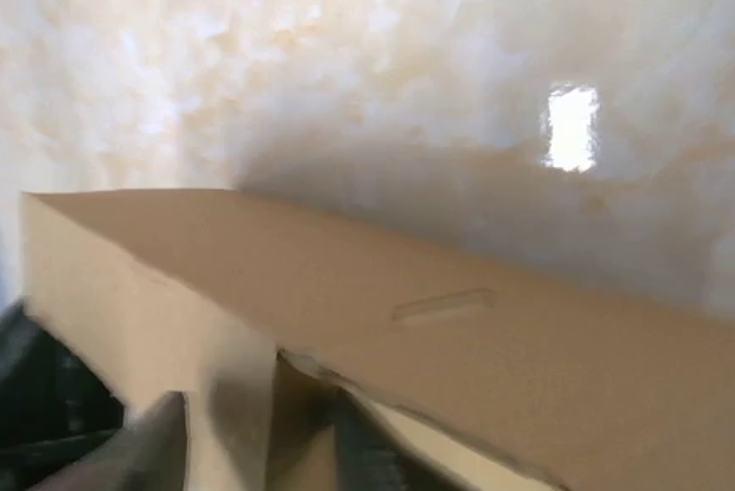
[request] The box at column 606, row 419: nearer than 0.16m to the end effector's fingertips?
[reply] Yes
